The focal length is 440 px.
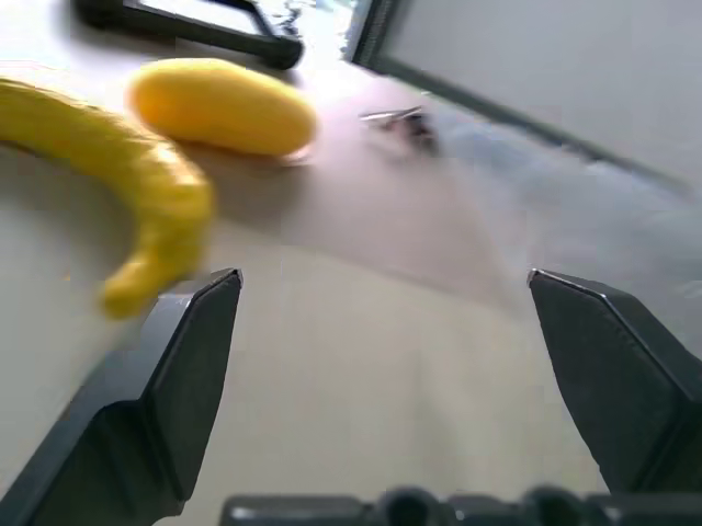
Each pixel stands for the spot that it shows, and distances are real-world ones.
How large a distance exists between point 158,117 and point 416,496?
24.0cm

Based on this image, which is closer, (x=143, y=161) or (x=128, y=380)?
(x=128, y=380)

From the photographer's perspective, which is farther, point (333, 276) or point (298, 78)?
point (298, 78)

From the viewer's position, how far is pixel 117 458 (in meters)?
0.061

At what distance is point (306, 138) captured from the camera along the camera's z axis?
23.9cm

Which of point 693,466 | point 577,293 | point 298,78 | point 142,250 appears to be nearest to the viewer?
point 693,466

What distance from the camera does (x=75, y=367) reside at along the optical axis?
128 mm

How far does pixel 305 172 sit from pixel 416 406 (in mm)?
153

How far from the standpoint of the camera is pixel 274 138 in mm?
226

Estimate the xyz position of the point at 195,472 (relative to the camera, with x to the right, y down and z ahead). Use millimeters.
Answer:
(-26, 36, 74)

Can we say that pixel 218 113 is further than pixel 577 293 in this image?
Yes

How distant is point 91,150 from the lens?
7.39 inches

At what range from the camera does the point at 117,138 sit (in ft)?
0.602

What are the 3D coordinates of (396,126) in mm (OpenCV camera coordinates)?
(38, -111, 345)

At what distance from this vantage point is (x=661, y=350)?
0.217 ft

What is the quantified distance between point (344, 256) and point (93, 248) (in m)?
0.105

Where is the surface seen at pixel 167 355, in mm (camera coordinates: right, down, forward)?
(-27, 14, 64)

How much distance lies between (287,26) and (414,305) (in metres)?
0.301

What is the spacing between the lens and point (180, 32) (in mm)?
315

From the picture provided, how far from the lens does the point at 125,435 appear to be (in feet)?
0.198

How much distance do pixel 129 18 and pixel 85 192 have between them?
203 mm

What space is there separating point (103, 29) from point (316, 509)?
38.1 centimetres

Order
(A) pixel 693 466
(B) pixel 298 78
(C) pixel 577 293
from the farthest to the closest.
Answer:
1. (B) pixel 298 78
2. (C) pixel 577 293
3. (A) pixel 693 466
